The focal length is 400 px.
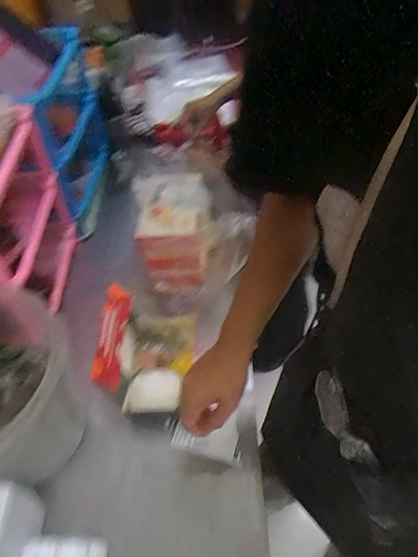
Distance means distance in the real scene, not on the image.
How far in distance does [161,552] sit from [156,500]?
6.4 cm

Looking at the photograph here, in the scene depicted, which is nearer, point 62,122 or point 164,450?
point 164,450

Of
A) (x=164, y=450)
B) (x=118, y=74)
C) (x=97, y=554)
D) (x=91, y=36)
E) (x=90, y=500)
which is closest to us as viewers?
(x=97, y=554)

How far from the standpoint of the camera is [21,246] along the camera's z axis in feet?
2.22

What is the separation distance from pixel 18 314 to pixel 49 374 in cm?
24.5

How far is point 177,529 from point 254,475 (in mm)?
135

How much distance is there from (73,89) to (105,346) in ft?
1.99

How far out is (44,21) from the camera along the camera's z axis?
3.454 feet

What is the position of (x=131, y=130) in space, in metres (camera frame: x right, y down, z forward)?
(-0.217, -0.415, 1.124)

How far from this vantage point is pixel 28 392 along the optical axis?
0.65m

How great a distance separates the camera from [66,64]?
0.85 m

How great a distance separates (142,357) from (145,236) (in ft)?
0.70

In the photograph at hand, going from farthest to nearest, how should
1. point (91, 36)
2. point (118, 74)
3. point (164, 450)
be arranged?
point (91, 36) > point (118, 74) > point (164, 450)

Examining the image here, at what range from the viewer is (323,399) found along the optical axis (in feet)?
1.31

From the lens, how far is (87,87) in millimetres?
949

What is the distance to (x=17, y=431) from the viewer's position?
456mm

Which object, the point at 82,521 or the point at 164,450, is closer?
the point at 82,521

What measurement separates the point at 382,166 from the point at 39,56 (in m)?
1.09

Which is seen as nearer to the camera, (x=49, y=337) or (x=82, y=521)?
(x=82, y=521)

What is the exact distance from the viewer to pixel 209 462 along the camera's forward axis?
623 mm

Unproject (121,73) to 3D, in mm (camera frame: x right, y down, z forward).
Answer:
(-239, -564, 1103)

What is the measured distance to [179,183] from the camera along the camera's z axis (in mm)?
788

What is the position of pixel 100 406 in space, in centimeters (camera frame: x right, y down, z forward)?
(-19.0, 22.5, 70.5)
